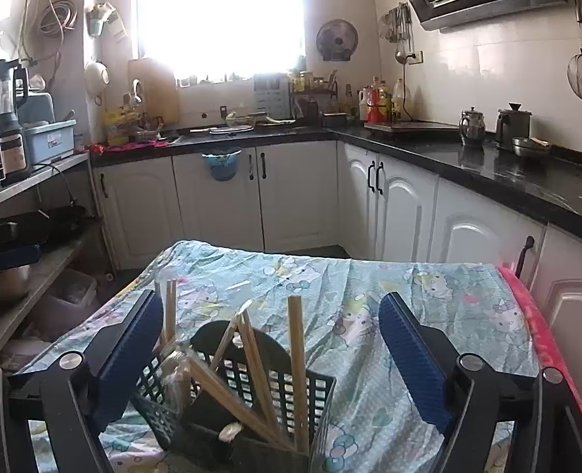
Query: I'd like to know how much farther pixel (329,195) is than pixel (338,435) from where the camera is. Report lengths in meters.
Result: 1.35
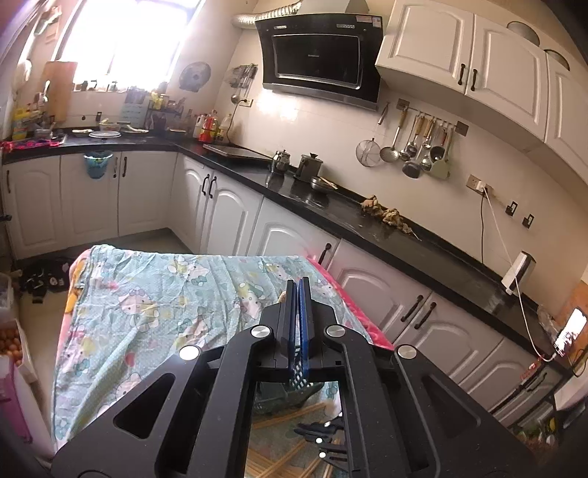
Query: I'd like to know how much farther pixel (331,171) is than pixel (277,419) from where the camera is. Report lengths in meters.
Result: 1.06
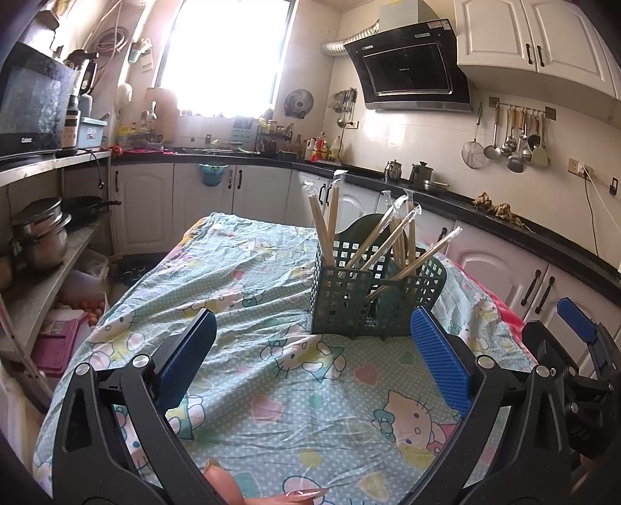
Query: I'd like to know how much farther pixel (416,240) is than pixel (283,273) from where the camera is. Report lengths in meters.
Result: 0.43
